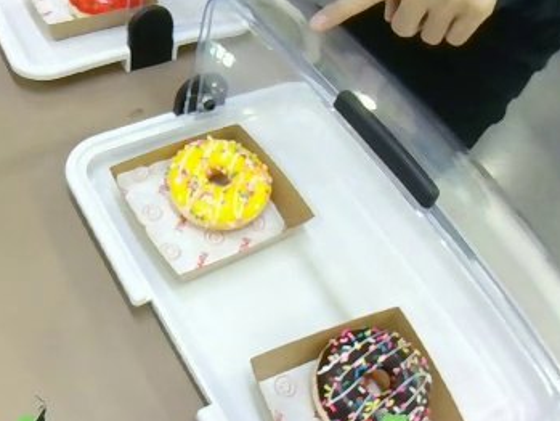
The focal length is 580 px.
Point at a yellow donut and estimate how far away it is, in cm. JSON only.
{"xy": [220, 183], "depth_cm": 52.1}
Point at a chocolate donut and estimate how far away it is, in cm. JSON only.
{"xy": [369, 368], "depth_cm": 42.5}
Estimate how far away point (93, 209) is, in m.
0.495
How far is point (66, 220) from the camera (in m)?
0.518
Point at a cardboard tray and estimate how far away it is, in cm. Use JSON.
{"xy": [81, 26], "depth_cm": 63.6}
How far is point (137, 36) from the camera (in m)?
0.599
